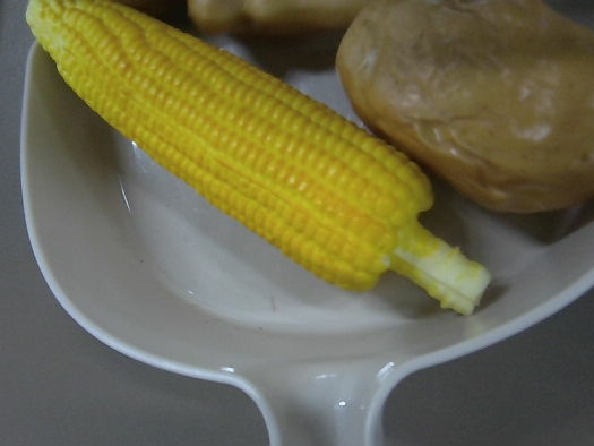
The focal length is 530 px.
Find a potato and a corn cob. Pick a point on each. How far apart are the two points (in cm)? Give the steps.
Potato: pixel (511, 101), depth ≈ 15.1 cm
Corn cob: pixel (320, 187), depth ≈ 17.0 cm
Gap across the image ≈ 5.8 cm
Depth gap = 17.0 - 15.1 = 1.9 cm
Total distance = sqrt(gap across the image^2 + depth gap^2) = sqrt(5.8^2 + 1.9^2) = 6.1 cm
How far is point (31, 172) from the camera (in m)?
0.21
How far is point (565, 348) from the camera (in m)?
0.20
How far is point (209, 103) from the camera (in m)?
0.18
